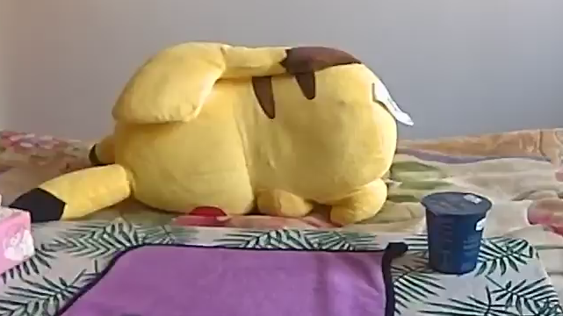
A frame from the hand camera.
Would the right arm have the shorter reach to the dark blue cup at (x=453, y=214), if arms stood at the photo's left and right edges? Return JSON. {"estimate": "yes"}
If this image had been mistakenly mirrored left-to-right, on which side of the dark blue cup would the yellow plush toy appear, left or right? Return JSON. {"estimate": "right"}
